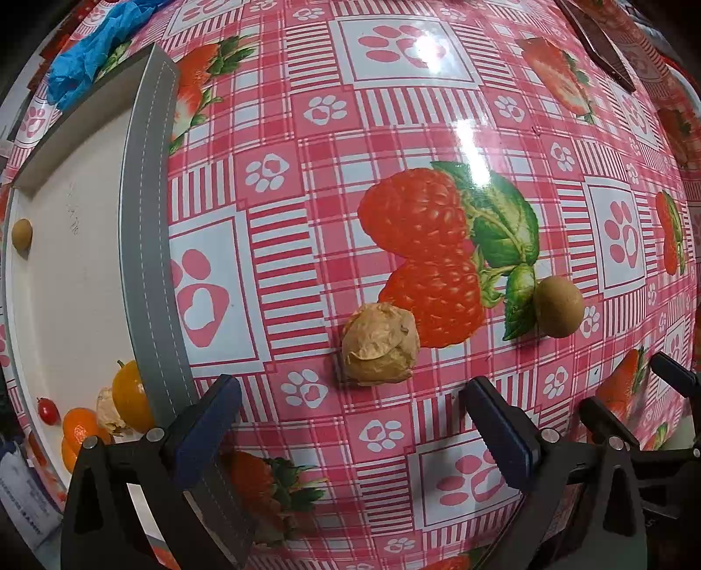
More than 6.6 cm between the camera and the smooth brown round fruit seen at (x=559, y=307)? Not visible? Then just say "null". Yes.
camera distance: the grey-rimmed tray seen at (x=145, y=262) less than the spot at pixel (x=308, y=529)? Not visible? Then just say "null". Yes.
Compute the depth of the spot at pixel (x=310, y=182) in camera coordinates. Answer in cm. 10.4 cm.
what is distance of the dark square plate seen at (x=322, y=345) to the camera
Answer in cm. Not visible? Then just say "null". null
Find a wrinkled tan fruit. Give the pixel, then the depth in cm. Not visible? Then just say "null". (x=380, y=344), 9.1 cm
